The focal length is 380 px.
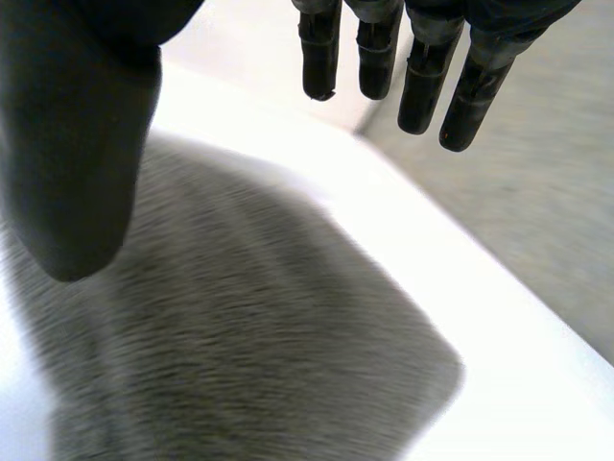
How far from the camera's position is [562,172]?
572 millimetres

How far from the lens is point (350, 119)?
846 millimetres

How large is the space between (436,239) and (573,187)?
0.225m

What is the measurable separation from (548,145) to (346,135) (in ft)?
1.243

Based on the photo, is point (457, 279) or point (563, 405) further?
point (457, 279)

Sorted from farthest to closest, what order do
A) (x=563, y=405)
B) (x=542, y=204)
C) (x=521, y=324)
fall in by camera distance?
(x=542, y=204) > (x=521, y=324) > (x=563, y=405)

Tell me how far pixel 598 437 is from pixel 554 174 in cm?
38.1

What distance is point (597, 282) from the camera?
0.529 m

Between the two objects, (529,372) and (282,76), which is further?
(282,76)

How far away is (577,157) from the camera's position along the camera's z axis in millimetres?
559

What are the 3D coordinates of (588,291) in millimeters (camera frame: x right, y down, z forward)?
(408, 92, 536)

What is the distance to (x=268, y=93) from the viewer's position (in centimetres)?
70.6

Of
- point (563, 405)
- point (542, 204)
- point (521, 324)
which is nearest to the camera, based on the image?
point (563, 405)

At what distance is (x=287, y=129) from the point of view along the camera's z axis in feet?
2.110

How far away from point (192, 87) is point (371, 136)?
43.7 cm

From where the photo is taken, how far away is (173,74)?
0.575 m

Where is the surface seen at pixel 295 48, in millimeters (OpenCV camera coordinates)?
(-16, -323, 680)

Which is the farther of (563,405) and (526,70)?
(526,70)

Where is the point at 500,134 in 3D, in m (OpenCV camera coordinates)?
(0.339, -0.159, 0.646)

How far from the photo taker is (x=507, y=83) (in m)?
0.644

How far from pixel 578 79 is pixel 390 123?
34.2 cm

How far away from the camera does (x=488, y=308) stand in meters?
0.436

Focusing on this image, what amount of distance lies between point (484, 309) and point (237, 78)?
533 millimetres
